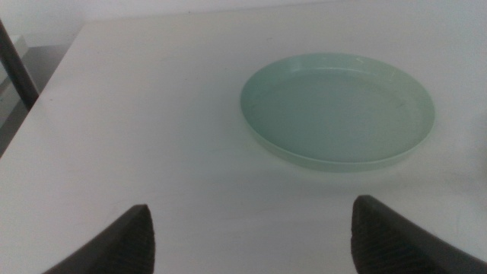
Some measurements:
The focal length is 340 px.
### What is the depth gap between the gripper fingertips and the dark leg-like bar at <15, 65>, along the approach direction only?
28.6 cm.

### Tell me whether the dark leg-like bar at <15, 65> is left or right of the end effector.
Left.

